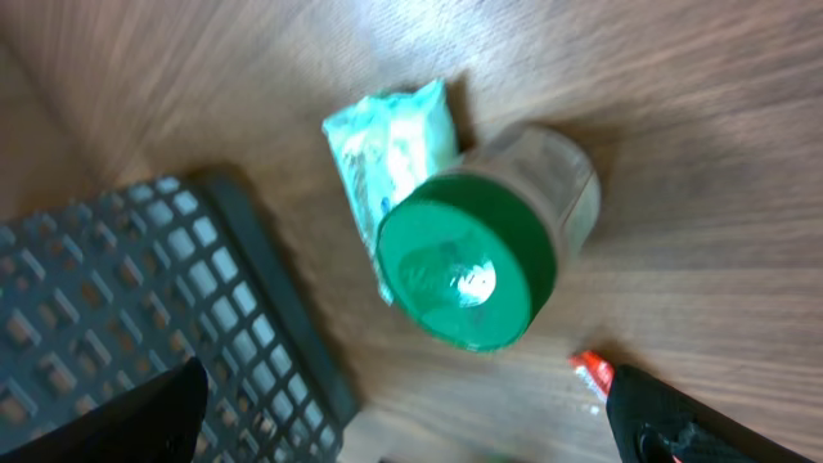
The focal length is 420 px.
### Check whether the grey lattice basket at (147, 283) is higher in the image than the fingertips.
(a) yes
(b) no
(a) yes

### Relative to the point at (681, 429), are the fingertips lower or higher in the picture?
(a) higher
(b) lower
(a) higher

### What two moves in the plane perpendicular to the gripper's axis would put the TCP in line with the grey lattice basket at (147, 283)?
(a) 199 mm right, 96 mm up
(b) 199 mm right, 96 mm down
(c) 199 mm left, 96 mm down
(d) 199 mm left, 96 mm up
(c) 199 mm left, 96 mm down

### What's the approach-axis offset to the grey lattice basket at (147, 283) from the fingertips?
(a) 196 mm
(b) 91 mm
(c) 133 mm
(a) 196 mm

